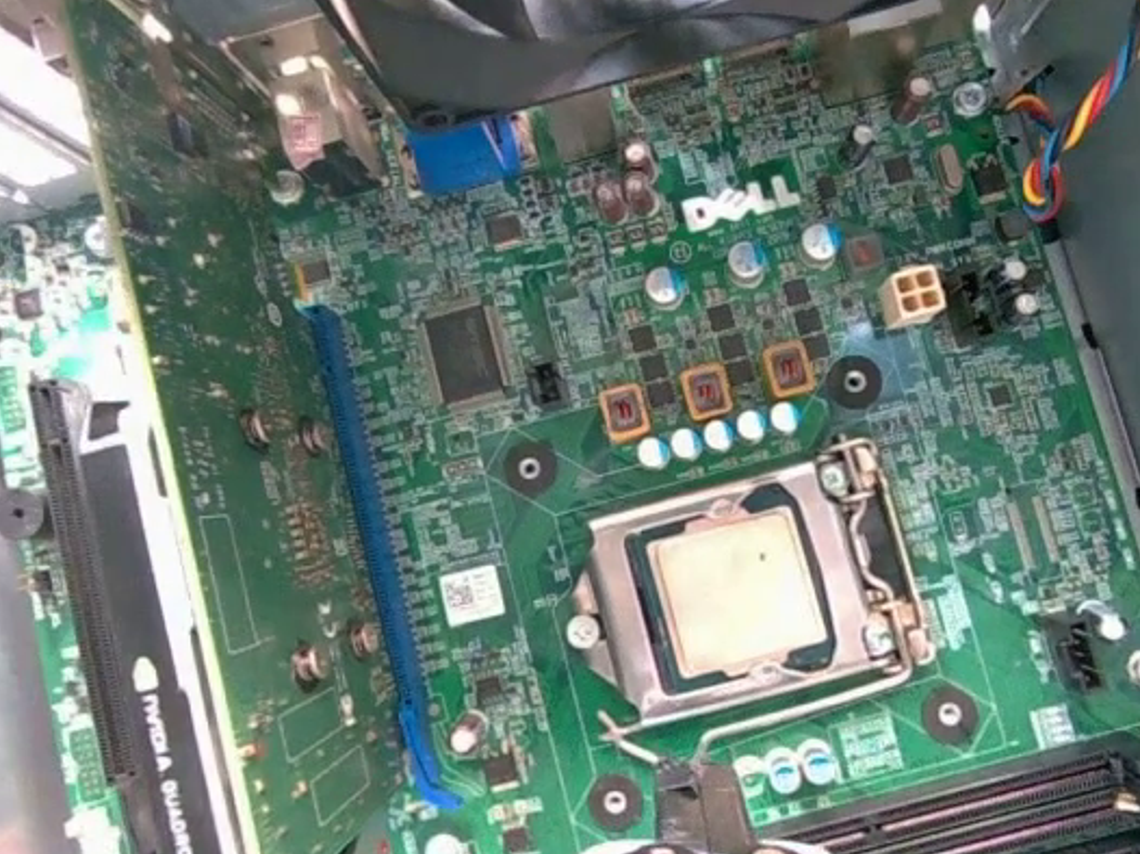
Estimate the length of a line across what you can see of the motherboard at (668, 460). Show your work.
True size ≈ 25.3 cm
Opposite edges: (4, 459), (1108, 461)
Apparent size = √((1108 - 4)² + (461 - 459)²) = 1104 px
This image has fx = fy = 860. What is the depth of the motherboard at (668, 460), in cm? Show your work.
Distance from the camera = focal length · true size / apparent size = 860 · 25.3 / 1104 = 19.7 cm
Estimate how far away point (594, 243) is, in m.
0.198
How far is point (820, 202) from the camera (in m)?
0.197
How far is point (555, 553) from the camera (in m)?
0.193
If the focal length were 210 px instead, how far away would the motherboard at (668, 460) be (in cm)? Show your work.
Distance from the camera = focal length · true size / apparent size = 210 · 25.3 / 1104 = 4.8 cm
